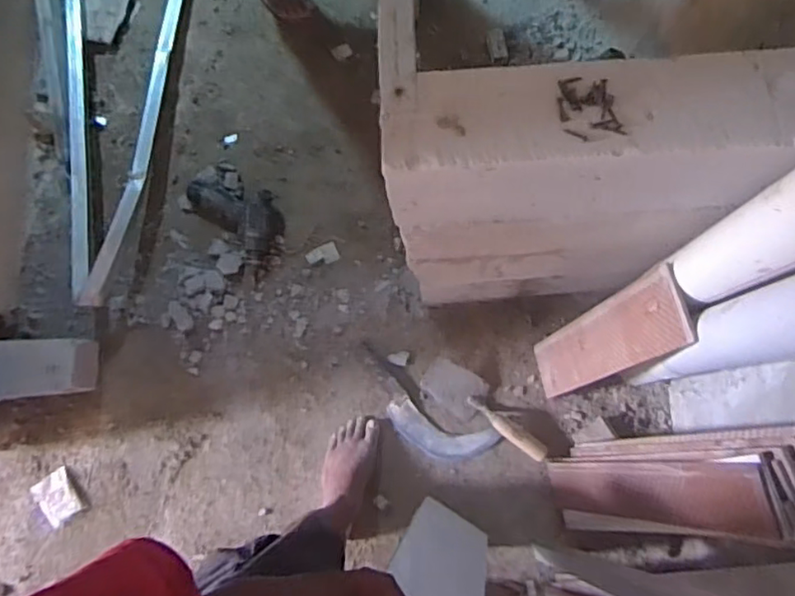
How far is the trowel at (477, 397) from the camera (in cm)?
124.2
